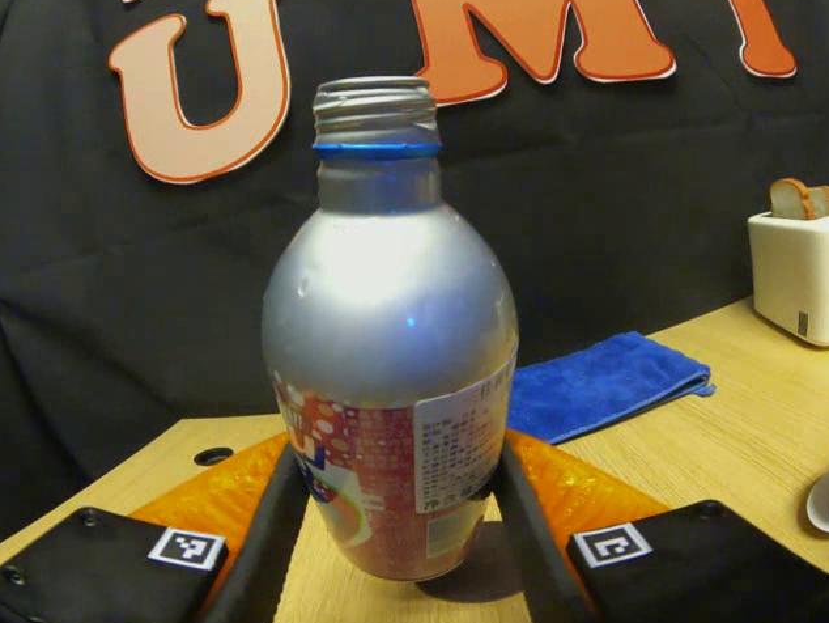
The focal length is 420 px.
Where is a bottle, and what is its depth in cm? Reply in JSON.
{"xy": [387, 301], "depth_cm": 7.9}
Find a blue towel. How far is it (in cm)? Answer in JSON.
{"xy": [590, 386], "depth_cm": 38.6}
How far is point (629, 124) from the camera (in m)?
0.430
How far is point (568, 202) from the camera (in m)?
0.450
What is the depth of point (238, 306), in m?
0.492
